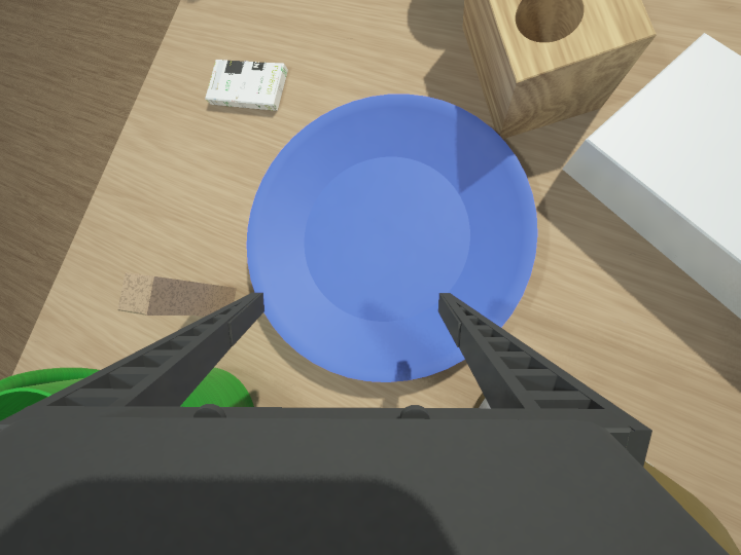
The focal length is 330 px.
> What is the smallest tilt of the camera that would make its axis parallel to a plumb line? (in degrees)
14 degrees
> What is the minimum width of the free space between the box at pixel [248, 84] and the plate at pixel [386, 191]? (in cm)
4 centimetres
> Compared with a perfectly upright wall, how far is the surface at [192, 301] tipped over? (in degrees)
0 degrees
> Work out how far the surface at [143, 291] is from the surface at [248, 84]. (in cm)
18 centimetres
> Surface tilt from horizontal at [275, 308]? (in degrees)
28 degrees
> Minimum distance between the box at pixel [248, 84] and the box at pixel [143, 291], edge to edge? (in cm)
14 centimetres
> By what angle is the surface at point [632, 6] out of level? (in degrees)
0 degrees
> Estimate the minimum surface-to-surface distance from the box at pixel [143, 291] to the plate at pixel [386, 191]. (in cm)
2 centimetres
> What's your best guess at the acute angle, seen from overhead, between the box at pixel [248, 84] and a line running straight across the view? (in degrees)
13 degrees
